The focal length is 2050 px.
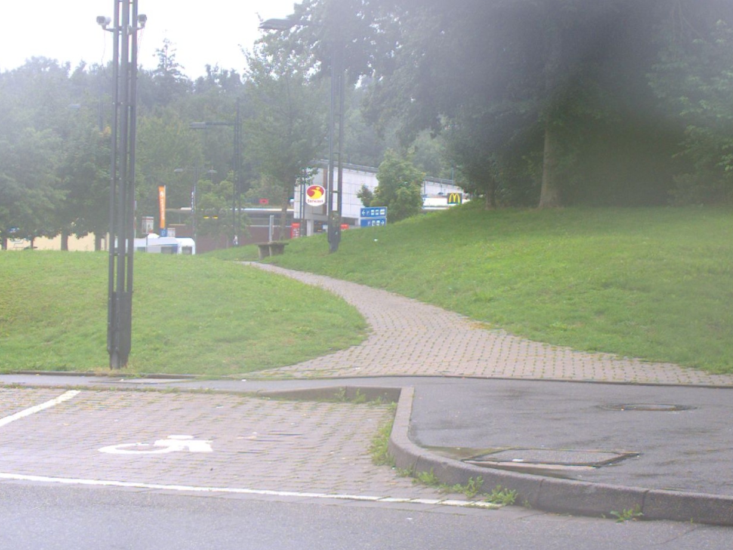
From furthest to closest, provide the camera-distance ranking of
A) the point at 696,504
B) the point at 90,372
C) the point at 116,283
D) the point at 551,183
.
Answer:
the point at 551,183 → the point at 116,283 → the point at 90,372 → the point at 696,504

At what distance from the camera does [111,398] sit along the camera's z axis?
20.1m

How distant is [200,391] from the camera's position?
2013cm

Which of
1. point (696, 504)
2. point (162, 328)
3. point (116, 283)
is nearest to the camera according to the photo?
point (696, 504)

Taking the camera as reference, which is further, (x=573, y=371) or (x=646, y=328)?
(x=646, y=328)

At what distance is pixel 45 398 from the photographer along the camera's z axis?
20316mm

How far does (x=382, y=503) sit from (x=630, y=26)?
39452 millimetres

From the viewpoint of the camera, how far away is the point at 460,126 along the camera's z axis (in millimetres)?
56782

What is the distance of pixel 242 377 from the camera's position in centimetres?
2200

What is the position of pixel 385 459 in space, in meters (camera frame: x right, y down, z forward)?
(0.14, 1.30, 14.54)

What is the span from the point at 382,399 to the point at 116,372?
479 cm

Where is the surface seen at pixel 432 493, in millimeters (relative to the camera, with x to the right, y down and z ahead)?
(410, 1347, 12729)

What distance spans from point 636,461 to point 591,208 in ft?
107

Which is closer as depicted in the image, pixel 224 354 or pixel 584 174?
pixel 224 354

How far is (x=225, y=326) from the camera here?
25537 mm

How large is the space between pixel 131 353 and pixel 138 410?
4.31 metres

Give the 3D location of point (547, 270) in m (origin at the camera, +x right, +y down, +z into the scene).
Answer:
(2.82, -0.07, 31.96)

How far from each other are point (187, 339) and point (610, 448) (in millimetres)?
11772

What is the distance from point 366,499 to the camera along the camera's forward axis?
12.6 meters

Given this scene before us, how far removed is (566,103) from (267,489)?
32.6 metres

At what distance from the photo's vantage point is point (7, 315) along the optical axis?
91.5 ft

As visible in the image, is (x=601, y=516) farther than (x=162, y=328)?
No

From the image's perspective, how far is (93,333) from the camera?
86.3 ft
